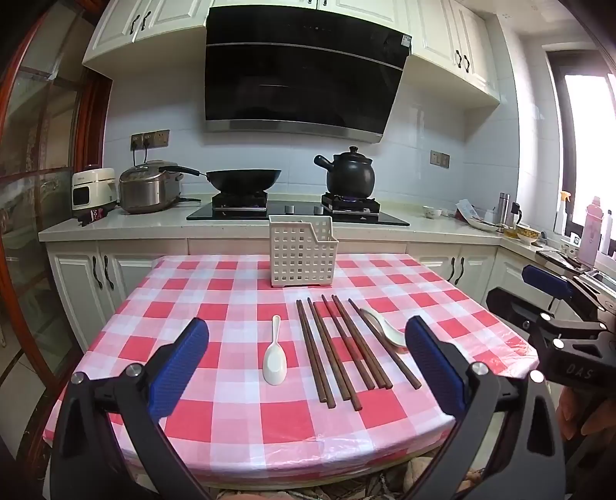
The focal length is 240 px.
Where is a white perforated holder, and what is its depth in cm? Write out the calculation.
Pixel: (302, 252)
Edge pixels: (270, 251), (337, 250)
Size in pixels = sqrt((337 - 270)^2 + (251 - 250)^2) = 67 px
Real size ≈ 14.4 cm
Depth = focal length * real size / size in pixels = 240 * 14.4 / 67 = 51.6 cm
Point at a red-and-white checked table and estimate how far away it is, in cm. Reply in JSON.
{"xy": [216, 285], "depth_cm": 51.0}
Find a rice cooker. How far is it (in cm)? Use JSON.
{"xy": [148, 189], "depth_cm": 77.6}
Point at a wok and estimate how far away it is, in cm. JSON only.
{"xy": [243, 179], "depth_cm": 81.2}
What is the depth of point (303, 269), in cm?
51.8
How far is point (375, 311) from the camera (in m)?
0.42
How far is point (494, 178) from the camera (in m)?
1.08
